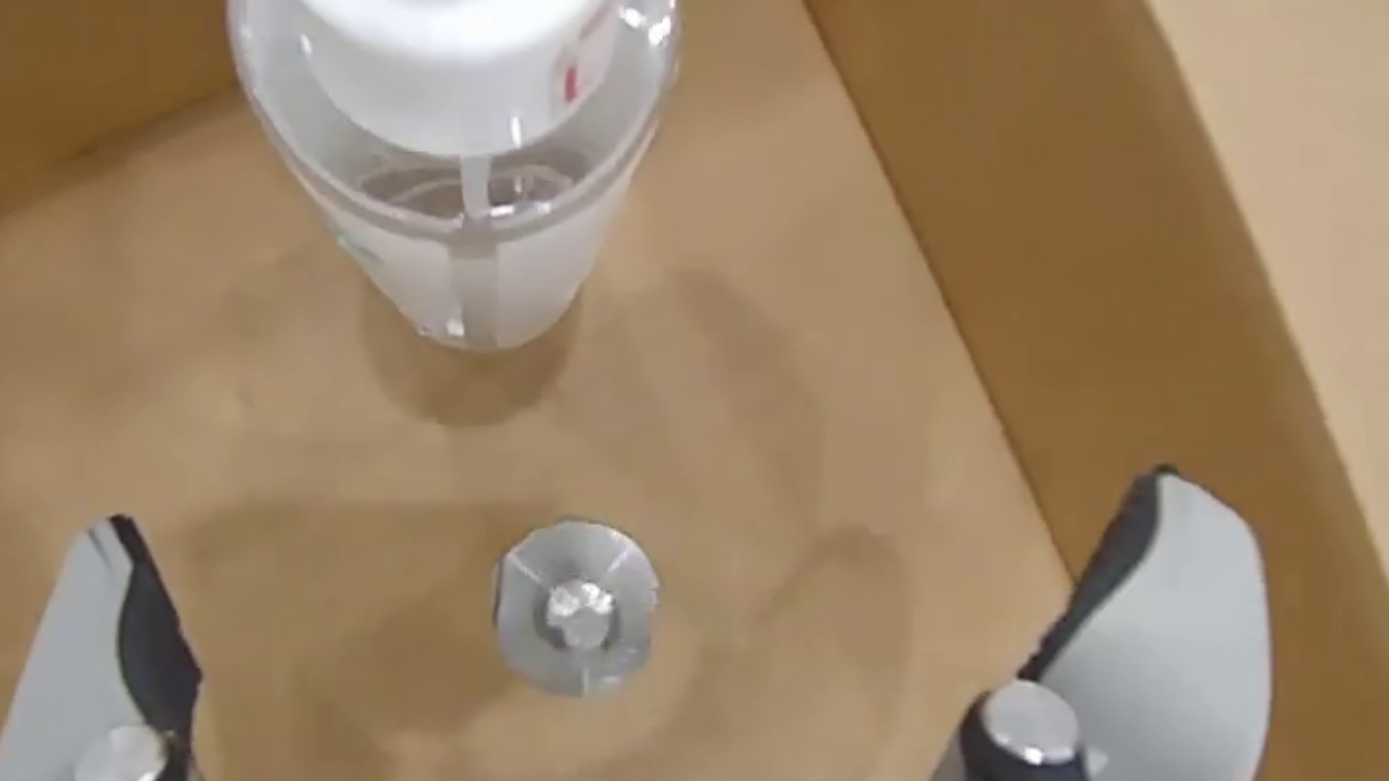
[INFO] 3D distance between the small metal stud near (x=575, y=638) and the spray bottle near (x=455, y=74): 13 cm
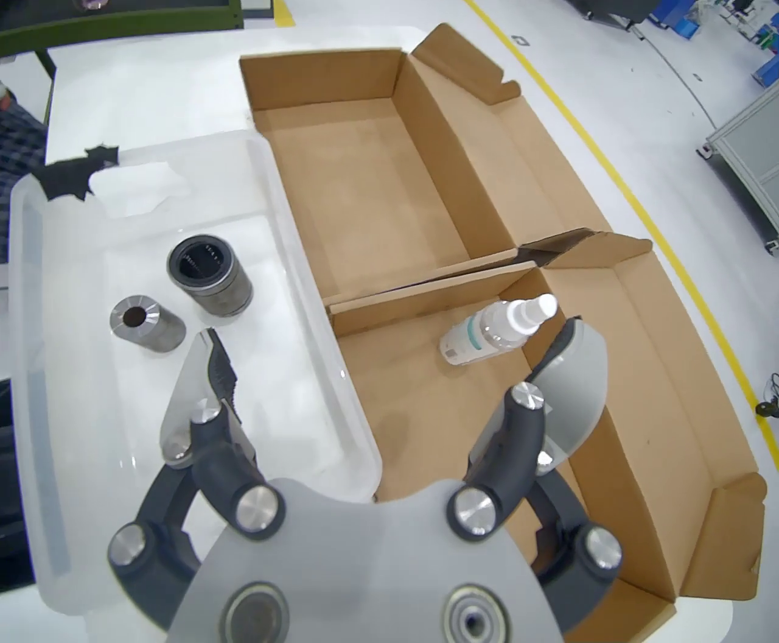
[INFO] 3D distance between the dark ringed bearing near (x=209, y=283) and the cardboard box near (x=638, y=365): 45 cm
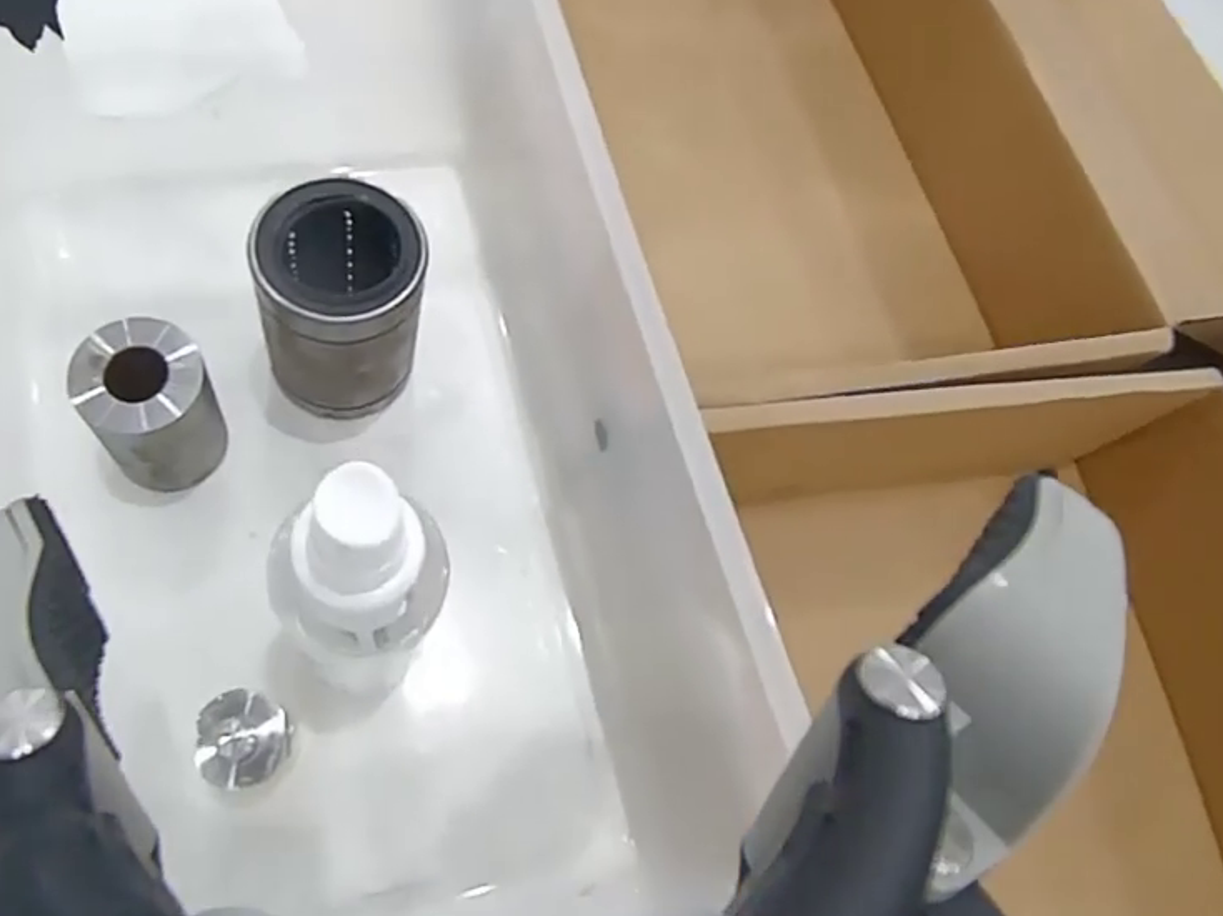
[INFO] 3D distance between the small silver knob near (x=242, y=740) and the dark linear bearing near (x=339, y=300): 12 cm
